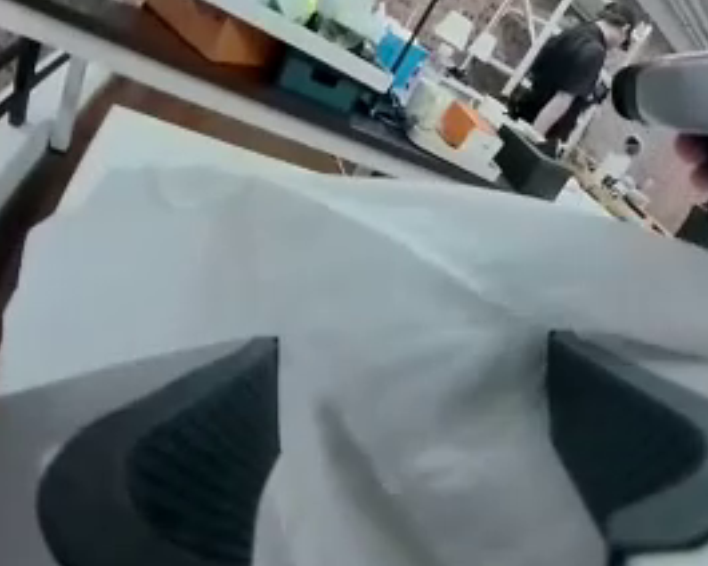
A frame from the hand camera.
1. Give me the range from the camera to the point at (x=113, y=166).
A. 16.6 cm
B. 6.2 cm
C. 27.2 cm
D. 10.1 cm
C
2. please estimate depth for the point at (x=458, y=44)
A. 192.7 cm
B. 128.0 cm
A
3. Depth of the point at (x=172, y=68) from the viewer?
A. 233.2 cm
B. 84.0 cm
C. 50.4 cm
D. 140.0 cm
C
